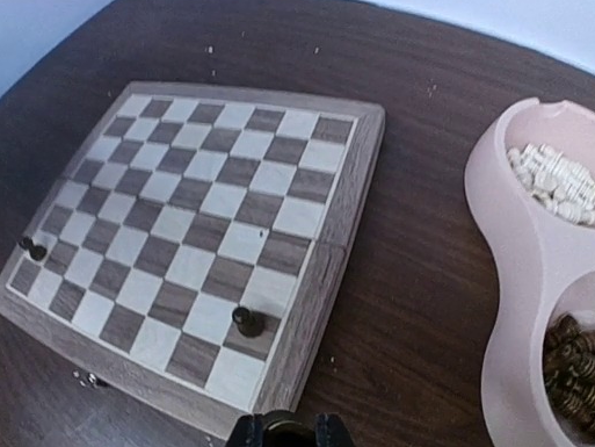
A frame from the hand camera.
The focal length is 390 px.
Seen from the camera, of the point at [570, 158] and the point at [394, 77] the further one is the point at [394, 77].
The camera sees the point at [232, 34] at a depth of 47.4 cm.
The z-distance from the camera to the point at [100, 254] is 28.7 cm.
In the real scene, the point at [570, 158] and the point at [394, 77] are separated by 19.5 cm, point to point.
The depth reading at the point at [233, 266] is 26.6 cm.
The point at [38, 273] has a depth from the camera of 28.7 cm.
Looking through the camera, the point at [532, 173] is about 27.3 cm away.
